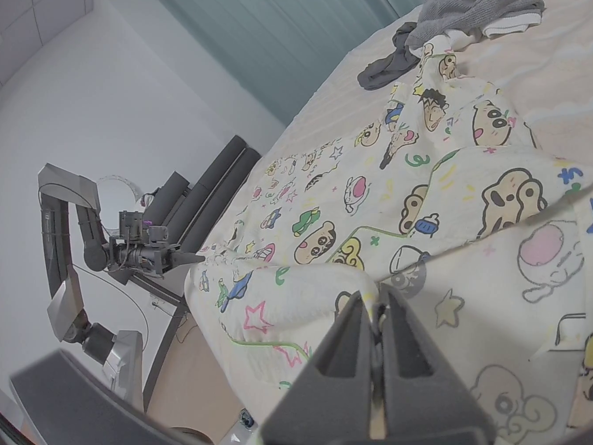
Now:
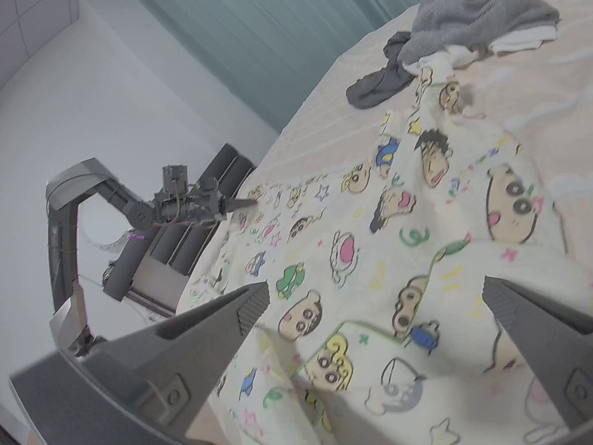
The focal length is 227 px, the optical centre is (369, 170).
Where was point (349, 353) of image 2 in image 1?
[361, 254]
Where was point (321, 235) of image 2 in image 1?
[335, 183]
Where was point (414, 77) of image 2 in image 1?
[419, 60]
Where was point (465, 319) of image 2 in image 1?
[459, 203]
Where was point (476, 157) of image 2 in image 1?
[466, 102]
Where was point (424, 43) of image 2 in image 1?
[428, 30]
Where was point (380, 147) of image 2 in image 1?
[389, 110]
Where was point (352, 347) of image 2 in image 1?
[364, 248]
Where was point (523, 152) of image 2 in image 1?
[501, 94]
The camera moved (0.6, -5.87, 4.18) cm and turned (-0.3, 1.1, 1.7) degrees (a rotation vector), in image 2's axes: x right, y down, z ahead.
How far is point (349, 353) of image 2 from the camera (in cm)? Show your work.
In image 1: (361, 254)
Lens distortion: too large to triangulate
Depth ≈ 12.7 cm
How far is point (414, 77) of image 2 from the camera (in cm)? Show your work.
In image 1: (419, 60)
Lens distortion: too large to triangulate
Depth ≈ 37.3 cm
